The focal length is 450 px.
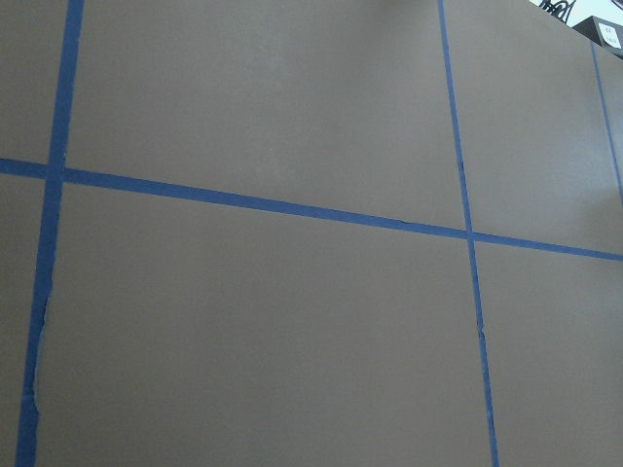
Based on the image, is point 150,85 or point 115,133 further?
point 150,85

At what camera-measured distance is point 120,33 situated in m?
0.332

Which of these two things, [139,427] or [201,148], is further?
[201,148]

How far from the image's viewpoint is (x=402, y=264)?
1.423 ft

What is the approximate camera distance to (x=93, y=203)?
0.973 feet

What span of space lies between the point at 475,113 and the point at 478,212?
0.131 m

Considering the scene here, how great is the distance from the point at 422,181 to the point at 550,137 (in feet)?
0.953

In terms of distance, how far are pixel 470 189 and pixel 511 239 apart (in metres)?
0.083

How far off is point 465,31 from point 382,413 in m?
0.482

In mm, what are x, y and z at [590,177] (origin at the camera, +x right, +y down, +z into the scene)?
(421, -89, 682)

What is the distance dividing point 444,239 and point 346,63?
0.206 meters

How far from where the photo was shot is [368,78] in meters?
0.466

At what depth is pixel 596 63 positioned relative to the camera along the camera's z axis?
79.1cm

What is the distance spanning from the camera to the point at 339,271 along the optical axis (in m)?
0.391

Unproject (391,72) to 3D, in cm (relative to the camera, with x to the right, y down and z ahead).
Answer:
(8.6, -17.6, 48.7)

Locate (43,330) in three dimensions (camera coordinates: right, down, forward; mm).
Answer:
(-158, 55, 265)

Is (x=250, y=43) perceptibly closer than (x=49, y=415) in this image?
No

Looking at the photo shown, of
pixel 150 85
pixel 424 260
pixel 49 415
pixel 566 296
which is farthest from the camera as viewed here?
pixel 566 296

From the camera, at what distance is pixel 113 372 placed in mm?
281

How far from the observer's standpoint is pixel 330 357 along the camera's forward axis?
368 millimetres

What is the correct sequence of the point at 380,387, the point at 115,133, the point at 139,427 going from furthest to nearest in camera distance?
the point at 380,387 > the point at 115,133 > the point at 139,427

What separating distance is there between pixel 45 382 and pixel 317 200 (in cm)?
23.9

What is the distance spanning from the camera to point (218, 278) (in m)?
0.331
